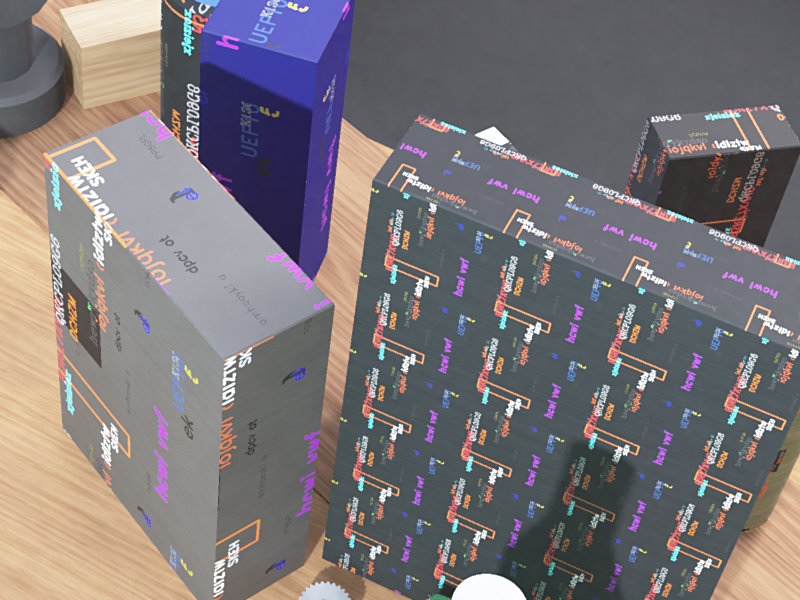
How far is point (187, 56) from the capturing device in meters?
1.051

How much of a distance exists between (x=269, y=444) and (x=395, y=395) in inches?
2.62

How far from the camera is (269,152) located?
93.0cm

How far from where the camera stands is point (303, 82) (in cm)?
88.5

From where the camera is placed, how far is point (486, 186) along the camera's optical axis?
707mm

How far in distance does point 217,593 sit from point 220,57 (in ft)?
0.939

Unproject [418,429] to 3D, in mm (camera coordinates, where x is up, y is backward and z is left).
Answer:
(-63, -804, -9)

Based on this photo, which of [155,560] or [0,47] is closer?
[155,560]

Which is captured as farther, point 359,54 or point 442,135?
point 359,54

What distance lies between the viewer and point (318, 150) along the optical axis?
0.947m

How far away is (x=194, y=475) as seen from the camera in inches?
32.22

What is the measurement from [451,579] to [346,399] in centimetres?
13.1

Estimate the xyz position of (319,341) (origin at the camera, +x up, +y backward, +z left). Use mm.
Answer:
(-19, -769, 38)

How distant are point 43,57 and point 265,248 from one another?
416mm

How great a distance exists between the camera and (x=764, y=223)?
0.979 metres

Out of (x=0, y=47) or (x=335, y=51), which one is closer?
(x=335, y=51)

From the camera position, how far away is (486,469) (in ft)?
2.632
